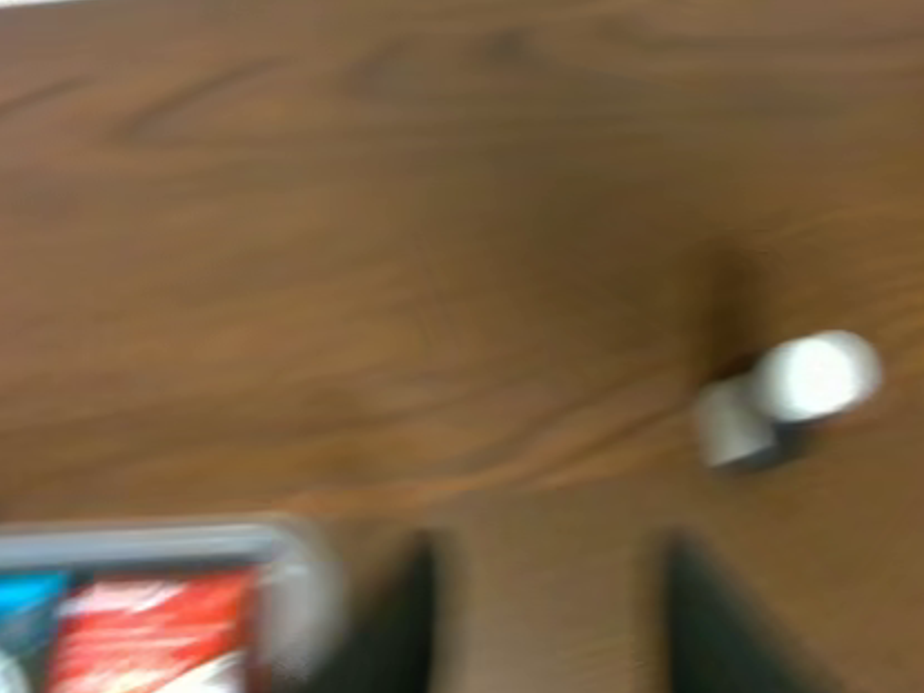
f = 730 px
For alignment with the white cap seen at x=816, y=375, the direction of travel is right.
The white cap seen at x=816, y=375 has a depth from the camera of 277 mm.
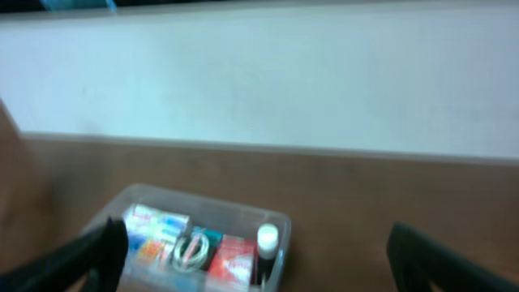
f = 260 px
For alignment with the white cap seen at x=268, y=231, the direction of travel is right.
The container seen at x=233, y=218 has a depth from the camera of 463 mm.
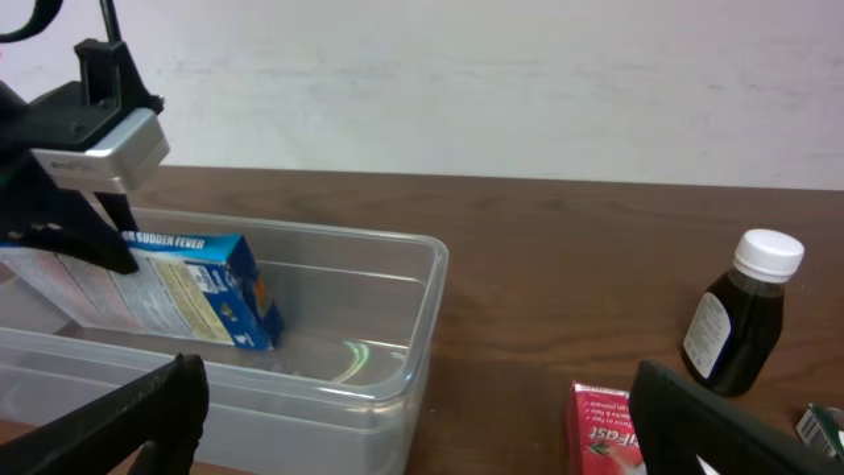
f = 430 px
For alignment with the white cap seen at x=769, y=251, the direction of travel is right.
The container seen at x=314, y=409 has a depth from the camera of 189 mm.
